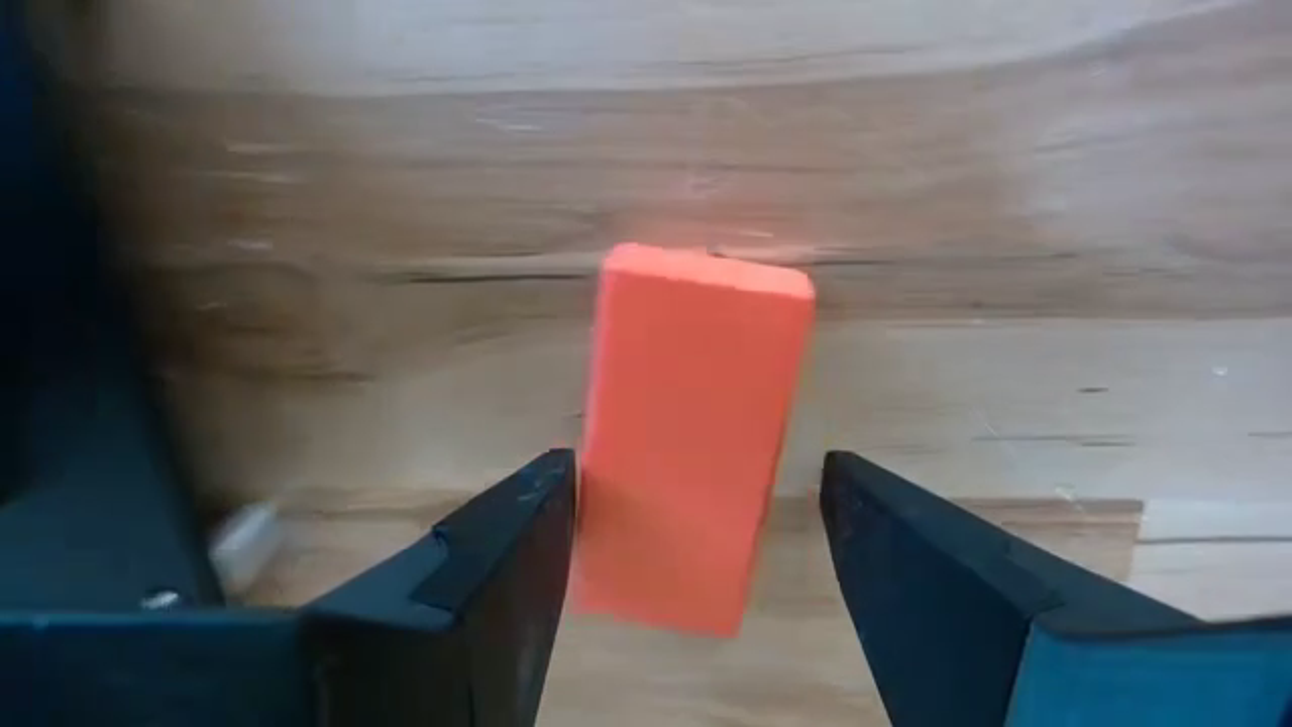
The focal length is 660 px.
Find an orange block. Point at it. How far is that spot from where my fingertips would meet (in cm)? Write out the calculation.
Where the fingertips would meet: at (711, 484), depth: about 11.0 cm
Orange block: at (701, 330), depth: about 9.5 cm
Forward = object depth - fingertip depth = 9.5 - 11.0 = -1.5 cm
Right of the fingertips: about -0.3 cm
Down from the fingertips: about -2.5 cm
Distance = sqrt(forward^2 + right^2 + down^2) = sqrt((-1.5)^2 + (-0.3)^2 + (-2.5)^2) = 2.9 cm
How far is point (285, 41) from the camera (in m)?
0.096
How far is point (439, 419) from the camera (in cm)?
11.8
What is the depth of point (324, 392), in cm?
11.8
